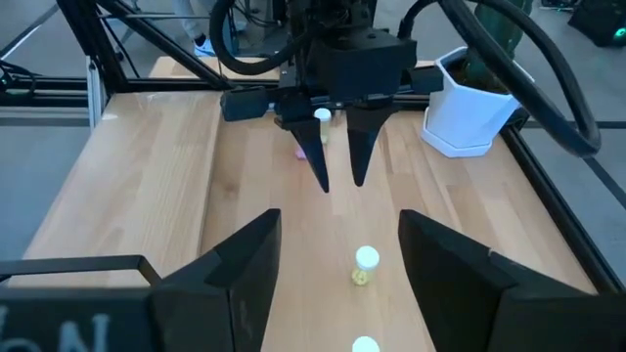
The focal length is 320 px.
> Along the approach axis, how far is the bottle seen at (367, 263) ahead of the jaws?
About 0.202 m.
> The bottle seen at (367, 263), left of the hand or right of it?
Right.
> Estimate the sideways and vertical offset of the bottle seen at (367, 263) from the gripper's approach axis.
0.052 m right, 0.165 m down.
